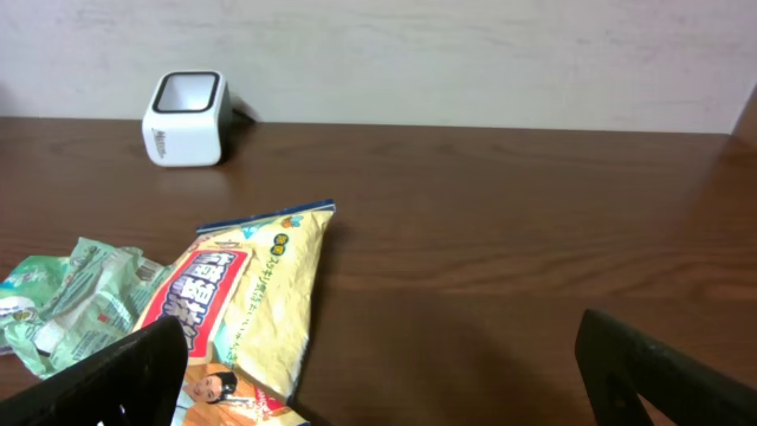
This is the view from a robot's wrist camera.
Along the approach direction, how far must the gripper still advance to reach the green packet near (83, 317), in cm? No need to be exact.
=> 11 cm
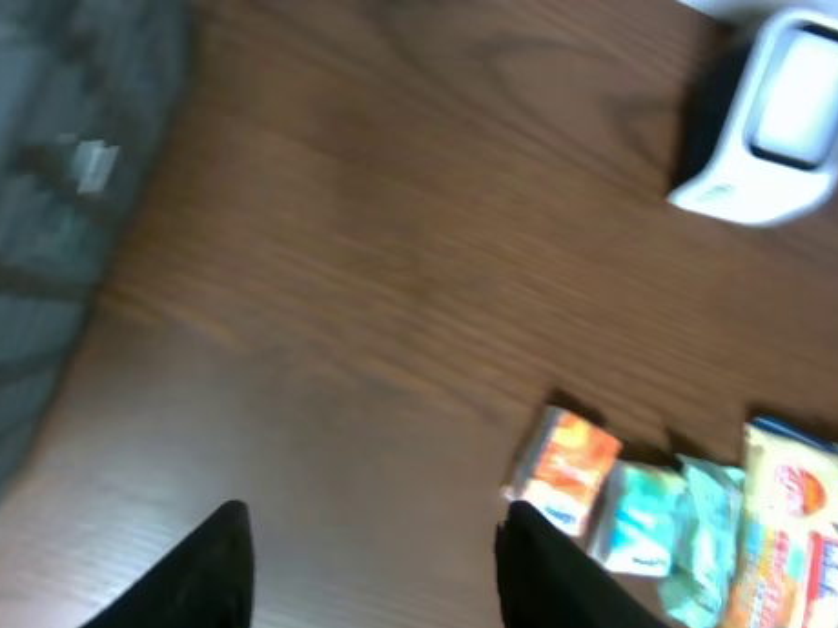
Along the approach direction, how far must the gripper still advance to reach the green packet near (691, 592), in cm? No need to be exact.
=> 20 cm
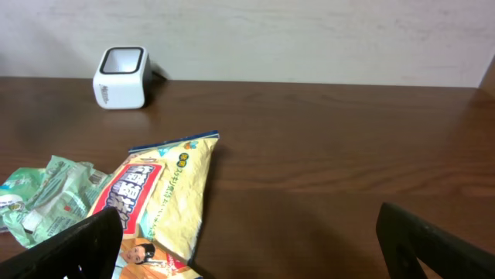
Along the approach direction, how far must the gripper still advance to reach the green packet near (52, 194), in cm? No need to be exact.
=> 13 cm
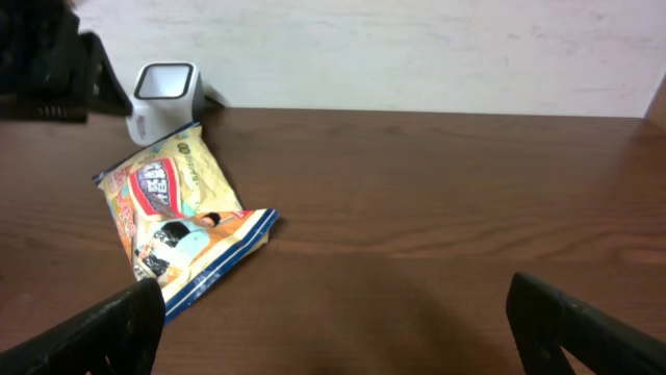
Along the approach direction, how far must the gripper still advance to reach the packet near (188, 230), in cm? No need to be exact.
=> 16 cm
